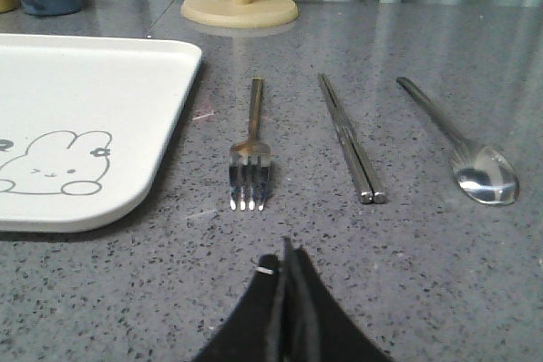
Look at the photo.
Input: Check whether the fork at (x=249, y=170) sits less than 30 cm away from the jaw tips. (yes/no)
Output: yes
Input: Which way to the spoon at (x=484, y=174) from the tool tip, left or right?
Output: right
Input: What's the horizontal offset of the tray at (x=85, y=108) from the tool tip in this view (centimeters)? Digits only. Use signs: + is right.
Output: -14.3
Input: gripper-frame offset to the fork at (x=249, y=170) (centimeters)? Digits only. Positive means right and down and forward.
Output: [-2.1, 2.2, 14.1]
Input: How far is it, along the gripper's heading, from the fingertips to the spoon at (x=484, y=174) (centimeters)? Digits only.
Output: 15.3
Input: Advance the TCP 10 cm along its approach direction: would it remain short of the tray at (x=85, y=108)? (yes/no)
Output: yes
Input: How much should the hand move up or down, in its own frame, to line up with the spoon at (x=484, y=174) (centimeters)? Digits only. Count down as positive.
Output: 2.9
